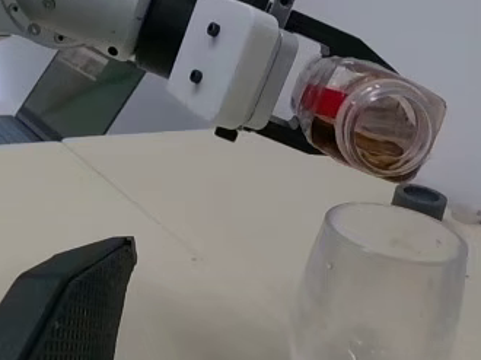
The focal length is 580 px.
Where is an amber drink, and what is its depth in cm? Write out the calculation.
Pixel: (382, 139)
Opposite edges: (341, 162), (386, 69)
Size in the image = √((386 − 341)² + (162 − 69)²) = 103 px
Actual size ≈ 4.4 cm
Depth = focal length × actual size / size in the image = 580 × 4.4 / 103 = 24.8 cm
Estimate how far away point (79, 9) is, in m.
0.25
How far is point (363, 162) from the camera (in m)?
0.24
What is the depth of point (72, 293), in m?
0.07
